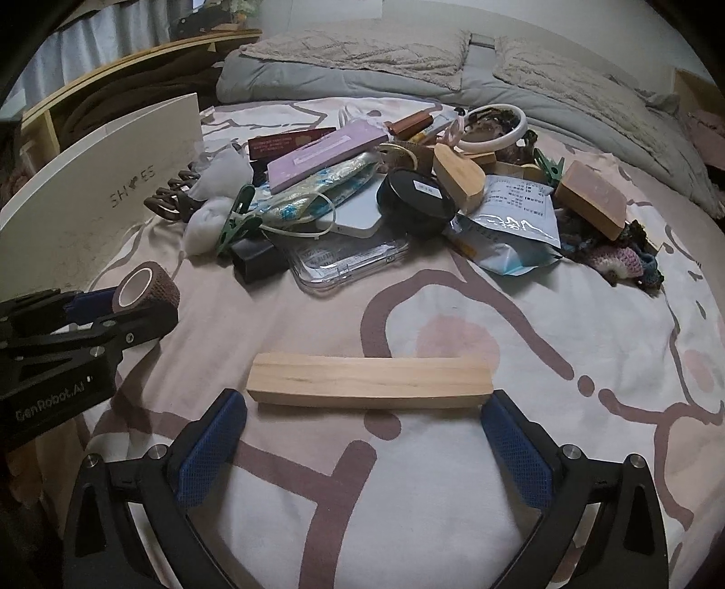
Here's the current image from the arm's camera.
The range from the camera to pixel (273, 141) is 22cm.
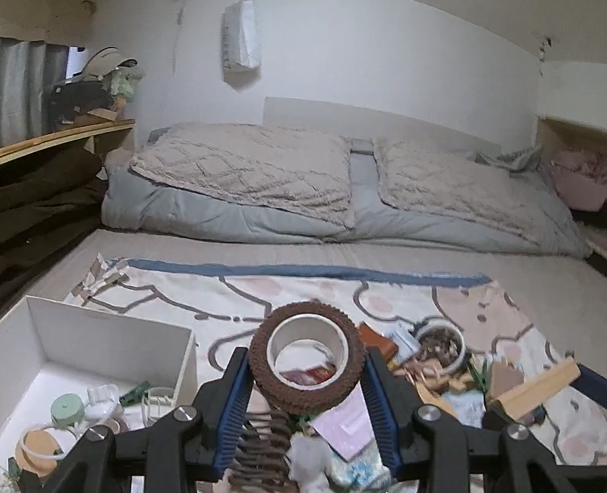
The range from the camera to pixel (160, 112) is 110cm.
